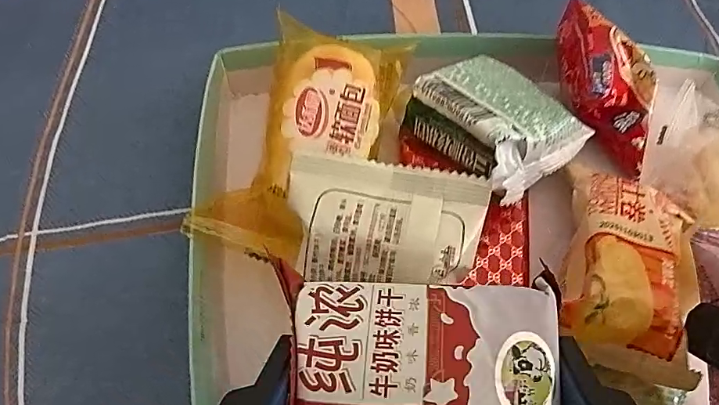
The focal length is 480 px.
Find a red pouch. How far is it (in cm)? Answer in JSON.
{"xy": [393, 368], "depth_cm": 10.1}
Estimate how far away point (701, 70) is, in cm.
25.2
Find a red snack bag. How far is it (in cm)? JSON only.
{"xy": [605, 71], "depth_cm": 18.8}
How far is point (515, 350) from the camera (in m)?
0.104
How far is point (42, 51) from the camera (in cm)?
21.9
